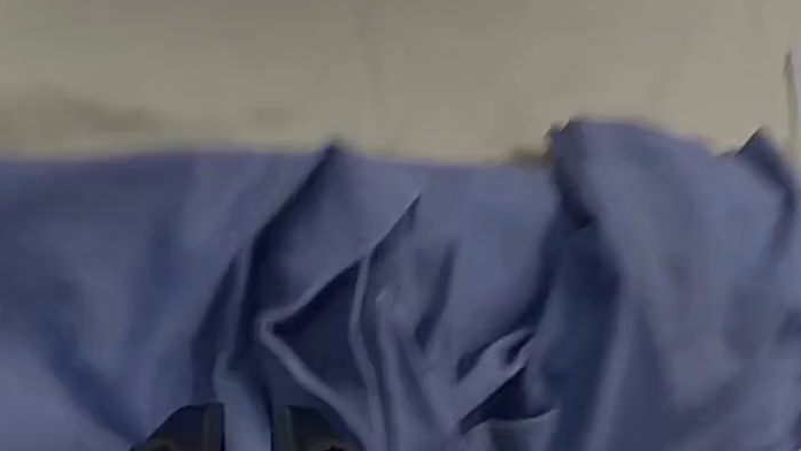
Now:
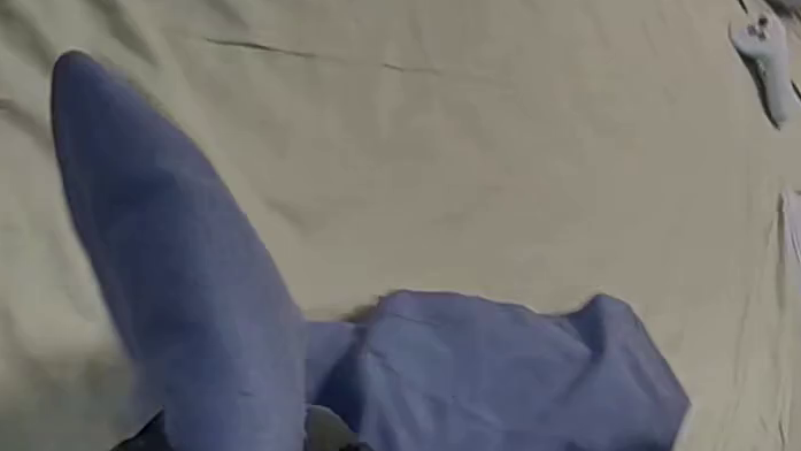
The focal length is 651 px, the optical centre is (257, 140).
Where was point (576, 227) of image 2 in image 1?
[528, 18]
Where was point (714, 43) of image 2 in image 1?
out of view
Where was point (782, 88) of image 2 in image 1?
out of view
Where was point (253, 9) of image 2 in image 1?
out of view
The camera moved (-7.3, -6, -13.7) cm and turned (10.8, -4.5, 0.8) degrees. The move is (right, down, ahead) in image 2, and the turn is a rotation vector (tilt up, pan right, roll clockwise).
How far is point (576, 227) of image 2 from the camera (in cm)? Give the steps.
Same point in image 1: (528, 18)
Lens distortion: too large to triangulate
Estimated depth ≈ 37.9 cm
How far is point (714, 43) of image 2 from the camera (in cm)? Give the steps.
Same point in image 1: out of view, so can't triangulate
Estimated depth ≈ 56.2 cm
